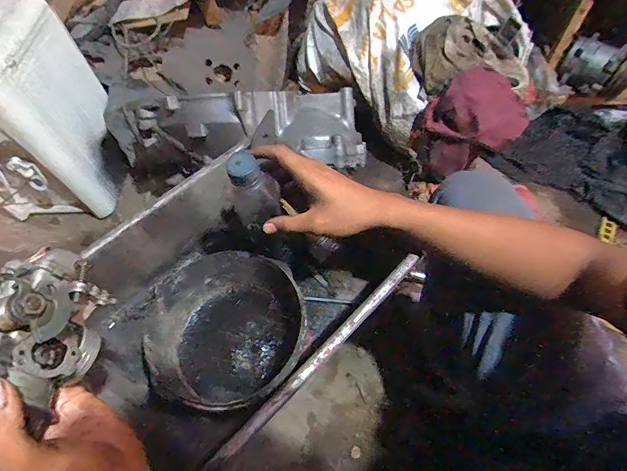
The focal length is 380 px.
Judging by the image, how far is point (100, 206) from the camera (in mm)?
1037

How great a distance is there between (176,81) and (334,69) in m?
0.445

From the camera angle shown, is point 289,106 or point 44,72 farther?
point 44,72

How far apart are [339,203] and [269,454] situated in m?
0.583

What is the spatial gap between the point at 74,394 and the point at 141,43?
40.10 inches

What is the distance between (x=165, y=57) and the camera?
3.386ft

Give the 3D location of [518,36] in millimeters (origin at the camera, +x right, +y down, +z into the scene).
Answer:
(502, -486, 930)

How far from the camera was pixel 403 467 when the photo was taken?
0.753m

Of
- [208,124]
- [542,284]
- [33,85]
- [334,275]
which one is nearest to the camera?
[542,284]

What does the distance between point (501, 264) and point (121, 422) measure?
1.262 ft

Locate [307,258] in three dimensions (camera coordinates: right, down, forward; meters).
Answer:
(-0.010, 0.036, 0.582)

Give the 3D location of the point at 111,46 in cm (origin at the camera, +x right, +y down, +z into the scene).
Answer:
(-54.2, -50.6, 101.9)

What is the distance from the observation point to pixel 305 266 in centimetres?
57.6

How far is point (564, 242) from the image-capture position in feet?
1.337

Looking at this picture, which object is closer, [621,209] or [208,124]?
[208,124]

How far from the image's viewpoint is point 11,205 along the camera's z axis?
1.076m

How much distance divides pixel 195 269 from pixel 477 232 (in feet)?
1.277

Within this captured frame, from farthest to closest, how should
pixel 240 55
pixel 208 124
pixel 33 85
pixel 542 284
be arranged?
pixel 240 55
pixel 33 85
pixel 208 124
pixel 542 284

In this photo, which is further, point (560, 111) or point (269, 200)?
point (560, 111)

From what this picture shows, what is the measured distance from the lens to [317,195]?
413 millimetres

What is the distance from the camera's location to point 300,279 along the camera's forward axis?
22.28 inches

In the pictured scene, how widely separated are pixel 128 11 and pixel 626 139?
143.5cm

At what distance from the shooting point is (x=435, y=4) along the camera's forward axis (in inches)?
39.18
